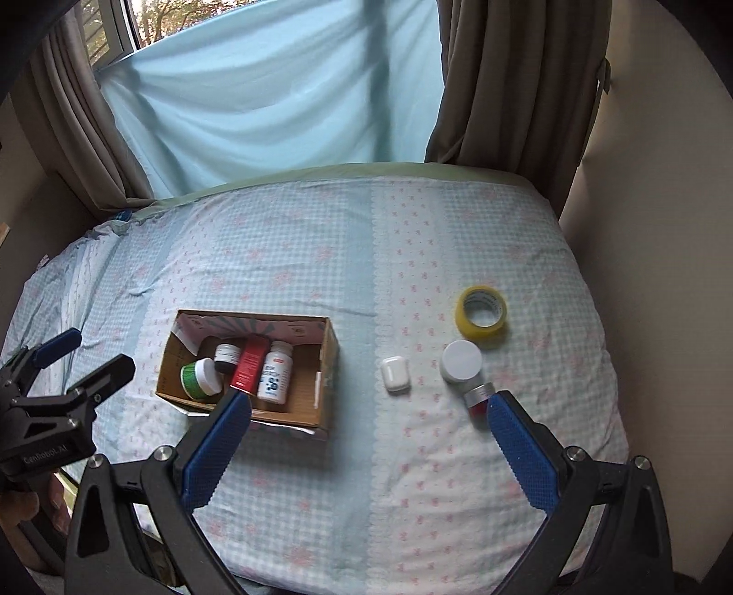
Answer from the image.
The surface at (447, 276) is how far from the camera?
0.550 metres
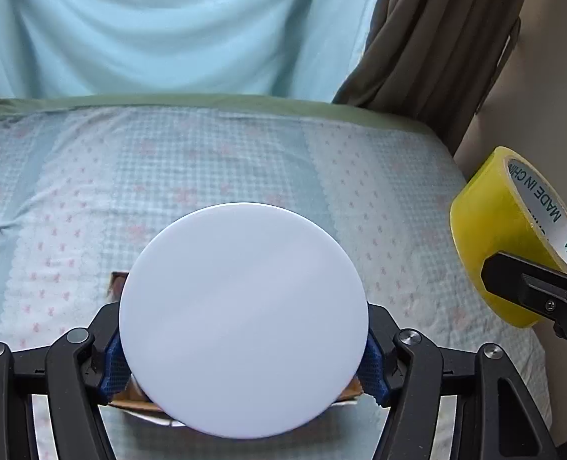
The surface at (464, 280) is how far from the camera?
0.588 metres
